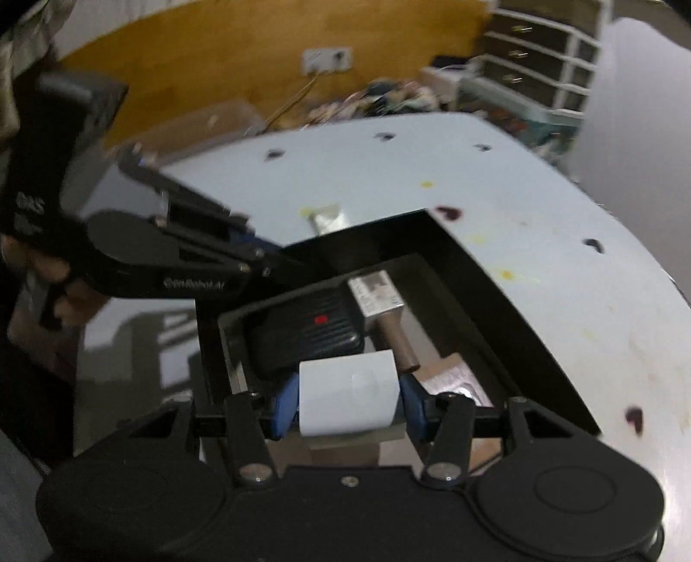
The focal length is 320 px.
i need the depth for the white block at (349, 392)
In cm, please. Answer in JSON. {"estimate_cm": 12.8}
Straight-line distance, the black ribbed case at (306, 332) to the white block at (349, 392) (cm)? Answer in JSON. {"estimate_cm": 9.2}
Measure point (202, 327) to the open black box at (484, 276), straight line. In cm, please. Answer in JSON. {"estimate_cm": 17.6}
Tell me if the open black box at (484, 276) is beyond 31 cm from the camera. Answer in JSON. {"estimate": false}
